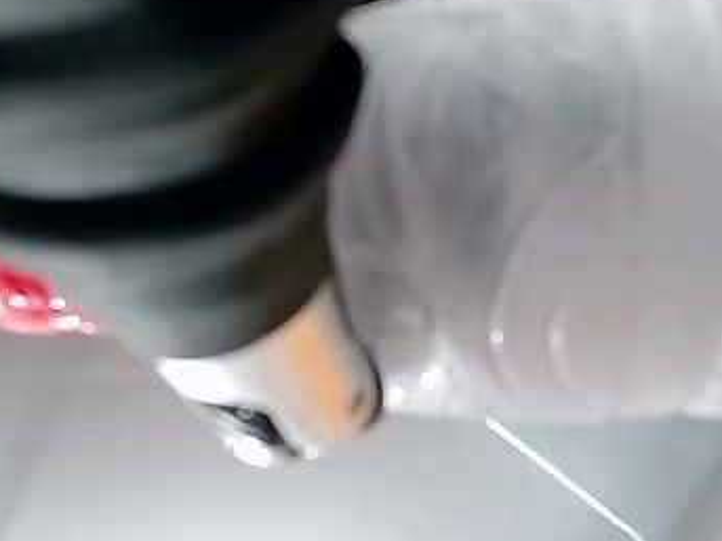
- What's the z-distance of the surface at (685, 407) from the camera? In inches, please. Answer in JSON.
- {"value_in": 4.3}
- Along the viewing direction, how far away is the surface at (270, 430)? In inches, please. Answer in JSON.
- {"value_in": 4.0}
- How far is the surface at (529, 281) from me, looking through this camera? In inches, please. Answer in JSON.
- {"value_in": 3.8}
- Camera-to-surface at (365, 30) range? In inches, please. Answer in JSON.
- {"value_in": 4.0}
- What is the distance between the surface at (529, 281) and the surface at (685, 407), measured point to point? In inches, please. Answer in JSON.
- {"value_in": 1.6}
- Would you say the surface at (619, 150) sits under 1.6 inches away from the camera? Answer in JSON.
- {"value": false}
- Please determine how far apart the surface at (565, 19) and the surface at (365, 30) are. In inches, please. Answer in JSON.
- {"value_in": 1.2}
